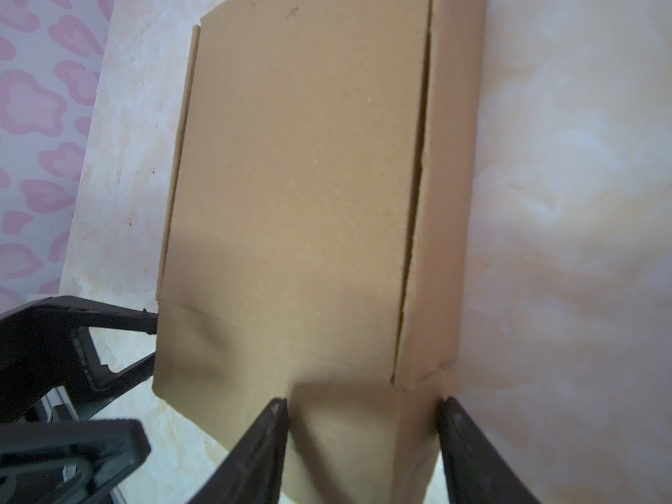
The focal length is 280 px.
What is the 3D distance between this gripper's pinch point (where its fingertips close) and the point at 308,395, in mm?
17

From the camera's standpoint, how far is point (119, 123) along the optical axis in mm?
396

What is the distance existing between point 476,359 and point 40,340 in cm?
21.9

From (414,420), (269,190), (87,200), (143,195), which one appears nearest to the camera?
(414,420)

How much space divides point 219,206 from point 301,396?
85 mm

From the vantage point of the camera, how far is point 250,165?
12.3 centimetres

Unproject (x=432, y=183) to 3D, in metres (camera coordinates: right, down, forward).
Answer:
(0.028, -0.019, 0.080)

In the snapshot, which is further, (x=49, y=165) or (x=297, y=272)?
(x=49, y=165)

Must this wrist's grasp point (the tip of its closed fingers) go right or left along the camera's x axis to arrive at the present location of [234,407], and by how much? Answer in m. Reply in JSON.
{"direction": "left", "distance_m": 0.048}

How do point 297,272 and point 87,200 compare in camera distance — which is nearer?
point 297,272

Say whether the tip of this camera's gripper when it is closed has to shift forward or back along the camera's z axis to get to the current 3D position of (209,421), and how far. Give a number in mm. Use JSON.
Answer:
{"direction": "forward", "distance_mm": 34}

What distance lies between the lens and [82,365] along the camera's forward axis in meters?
0.169

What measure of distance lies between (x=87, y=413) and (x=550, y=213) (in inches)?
9.92

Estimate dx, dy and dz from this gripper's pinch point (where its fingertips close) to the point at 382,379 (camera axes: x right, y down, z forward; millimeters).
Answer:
(6, -17, -15)

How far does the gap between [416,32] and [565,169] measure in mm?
69

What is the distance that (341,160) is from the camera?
0.094m

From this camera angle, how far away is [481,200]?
11.3 centimetres

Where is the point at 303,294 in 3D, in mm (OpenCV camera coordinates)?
(-11, 14, 98)

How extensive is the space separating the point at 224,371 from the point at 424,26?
5.44 inches

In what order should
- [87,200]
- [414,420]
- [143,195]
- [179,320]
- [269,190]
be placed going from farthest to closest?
[87,200] > [143,195] > [179,320] > [269,190] > [414,420]

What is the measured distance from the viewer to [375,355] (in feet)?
0.265

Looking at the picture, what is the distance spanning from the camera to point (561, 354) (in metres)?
0.091

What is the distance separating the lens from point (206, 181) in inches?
5.63

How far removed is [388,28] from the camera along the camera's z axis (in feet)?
0.291

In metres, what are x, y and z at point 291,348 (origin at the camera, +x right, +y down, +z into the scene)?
(-0.015, 0.032, 0.100)

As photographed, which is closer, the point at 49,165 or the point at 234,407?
the point at 234,407

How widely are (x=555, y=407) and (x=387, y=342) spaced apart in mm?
68
